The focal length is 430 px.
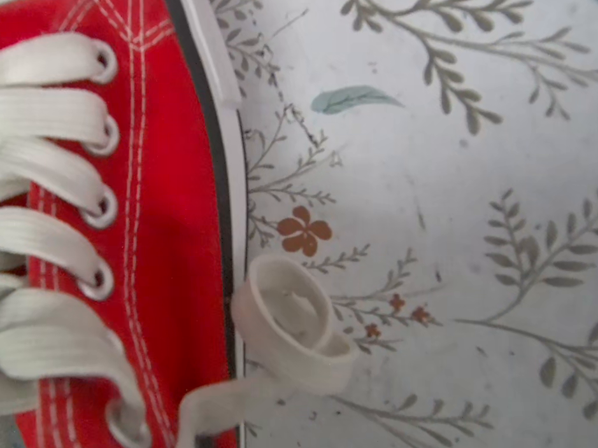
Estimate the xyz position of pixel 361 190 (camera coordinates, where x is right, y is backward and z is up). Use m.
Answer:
(0.016, -0.133, 0.009)

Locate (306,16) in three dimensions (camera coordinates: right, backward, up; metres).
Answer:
(0.001, -0.136, 0.059)

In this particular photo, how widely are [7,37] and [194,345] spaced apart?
0.088 metres

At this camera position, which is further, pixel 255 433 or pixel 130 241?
pixel 255 433

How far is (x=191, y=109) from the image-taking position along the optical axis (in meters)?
0.103

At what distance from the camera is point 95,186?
0.088 meters

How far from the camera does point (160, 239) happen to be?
98mm

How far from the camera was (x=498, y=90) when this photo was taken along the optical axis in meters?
0.134

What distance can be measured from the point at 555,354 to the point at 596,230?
0.031 meters

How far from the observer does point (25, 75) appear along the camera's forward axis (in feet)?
0.277

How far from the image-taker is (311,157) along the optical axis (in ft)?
0.437

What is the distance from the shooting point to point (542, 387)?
5.10 inches

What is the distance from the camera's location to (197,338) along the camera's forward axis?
0.099 meters

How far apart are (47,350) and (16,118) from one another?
0.049 metres

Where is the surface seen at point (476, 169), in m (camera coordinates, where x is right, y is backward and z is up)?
(0.045, -0.133, 0.014)

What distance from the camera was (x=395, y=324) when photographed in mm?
130

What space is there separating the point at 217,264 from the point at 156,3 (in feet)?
0.204

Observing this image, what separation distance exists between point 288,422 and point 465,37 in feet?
0.372

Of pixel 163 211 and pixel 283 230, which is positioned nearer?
pixel 163 211

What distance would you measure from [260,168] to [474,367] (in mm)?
76

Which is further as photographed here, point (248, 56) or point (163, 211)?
point (248, 56)
